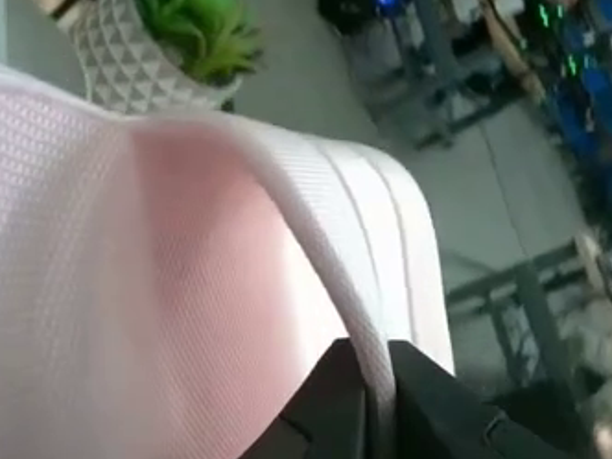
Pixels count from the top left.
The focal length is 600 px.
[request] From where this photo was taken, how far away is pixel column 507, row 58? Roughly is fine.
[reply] 324 centimetres
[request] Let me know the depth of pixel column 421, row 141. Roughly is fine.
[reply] 390 centimetres
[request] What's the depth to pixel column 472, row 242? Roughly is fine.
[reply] 391 centimetres
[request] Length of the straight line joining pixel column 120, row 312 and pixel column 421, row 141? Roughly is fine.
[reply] 390 centimetres
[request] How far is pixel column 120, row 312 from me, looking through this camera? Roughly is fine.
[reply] 13 centimetres
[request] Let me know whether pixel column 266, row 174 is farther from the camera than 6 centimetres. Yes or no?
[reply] yes
